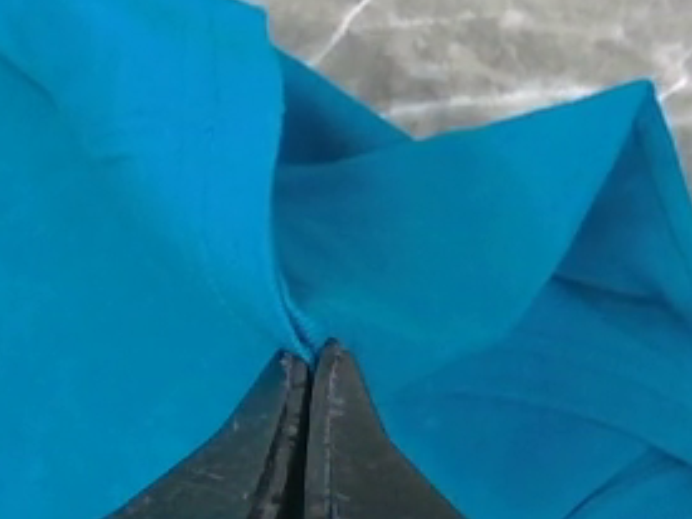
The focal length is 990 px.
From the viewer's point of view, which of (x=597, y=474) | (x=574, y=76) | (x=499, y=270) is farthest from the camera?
(x=574, y=76)

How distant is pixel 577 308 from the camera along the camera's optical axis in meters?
0.31

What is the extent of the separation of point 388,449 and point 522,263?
159mm

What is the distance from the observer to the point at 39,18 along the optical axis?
0.31 metres

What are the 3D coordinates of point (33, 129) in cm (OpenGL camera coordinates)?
(-10.2, 4.2, -32.3)

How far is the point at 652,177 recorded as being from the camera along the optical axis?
30.3 centimetres

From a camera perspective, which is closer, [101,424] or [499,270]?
[499,270]

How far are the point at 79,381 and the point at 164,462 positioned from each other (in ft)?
0.12

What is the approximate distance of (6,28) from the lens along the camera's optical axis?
1.053 ft

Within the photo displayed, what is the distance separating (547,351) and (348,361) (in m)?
0.18

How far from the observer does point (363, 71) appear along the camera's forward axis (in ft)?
1.09

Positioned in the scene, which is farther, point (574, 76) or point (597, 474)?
point (574, 76)

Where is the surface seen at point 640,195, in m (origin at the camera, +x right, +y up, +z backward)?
(0.091, 0.020, -0.304)

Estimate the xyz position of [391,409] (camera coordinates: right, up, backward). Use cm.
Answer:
(1.4, -4.7, -31.1)

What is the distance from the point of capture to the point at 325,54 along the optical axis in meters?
0.33

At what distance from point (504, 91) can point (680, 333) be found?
9.7 centimetres

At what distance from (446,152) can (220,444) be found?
0.20 m

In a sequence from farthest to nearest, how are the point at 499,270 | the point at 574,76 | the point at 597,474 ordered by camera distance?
the point at 574,76
the point at 597,474
the point at 499,270

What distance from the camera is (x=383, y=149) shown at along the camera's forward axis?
30.4 centimetres

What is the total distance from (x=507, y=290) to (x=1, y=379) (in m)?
0.17

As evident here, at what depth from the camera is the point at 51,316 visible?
318mm

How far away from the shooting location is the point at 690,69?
0.33 m
